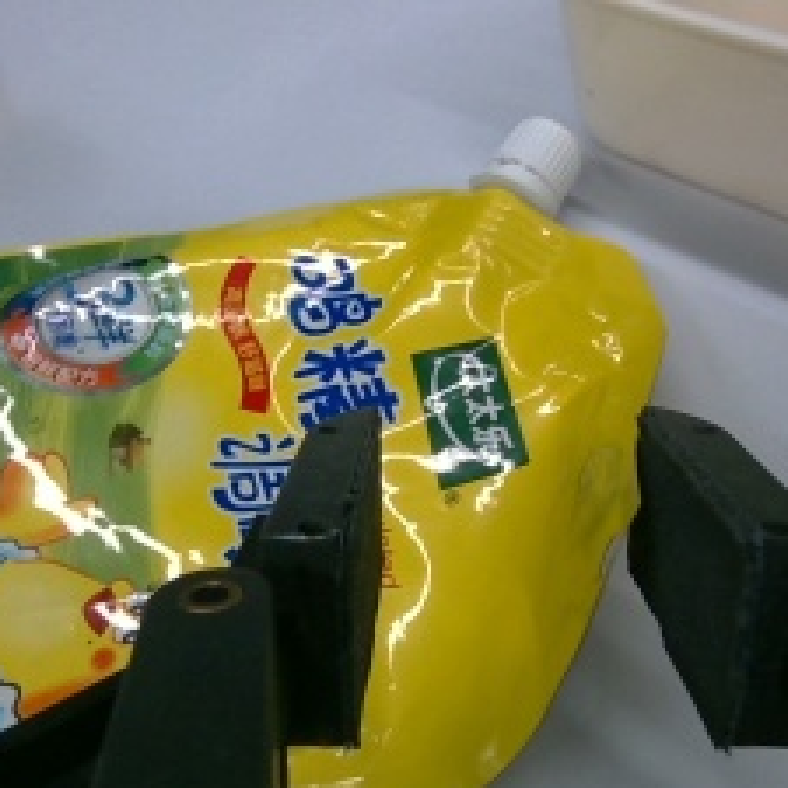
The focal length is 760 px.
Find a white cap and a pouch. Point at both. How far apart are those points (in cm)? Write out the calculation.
White cap: pixel (530, 155), depth ~ 17.5 cm
Pouch: pixel (138, 404), depth ~ 16.5 cm
Difference in the image plane ~ 10.4 cm
Depth difference = 17.5 - 16.5 = 1.0 cm
Distance = sqrt(difference in the image plane**2 + depth difference**2) = sqrt(10.4**2 + 1.0**2) = 10.4 cm
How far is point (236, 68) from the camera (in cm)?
25.8
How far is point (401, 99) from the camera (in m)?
0.231
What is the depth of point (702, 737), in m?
0.126
